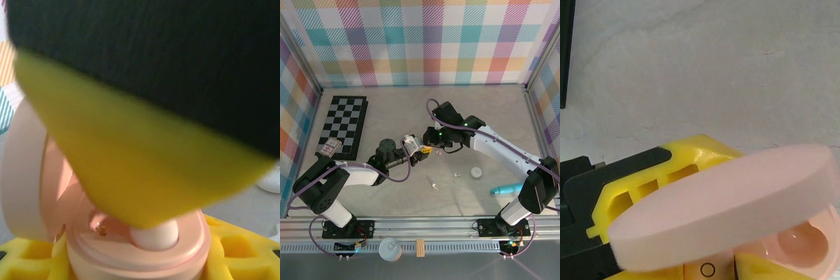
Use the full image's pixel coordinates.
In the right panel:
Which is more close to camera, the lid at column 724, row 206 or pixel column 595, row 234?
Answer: the lid at column 724, row 206
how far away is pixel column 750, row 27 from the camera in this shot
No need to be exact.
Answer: 27 centimetres
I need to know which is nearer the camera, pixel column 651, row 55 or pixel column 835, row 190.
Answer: pixel column 835, row 190
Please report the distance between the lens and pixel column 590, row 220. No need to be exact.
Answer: 10 centimetres
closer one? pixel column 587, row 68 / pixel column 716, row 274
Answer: pixel column 716, row 274
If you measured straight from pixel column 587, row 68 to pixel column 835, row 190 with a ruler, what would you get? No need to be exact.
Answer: 37 centimetres
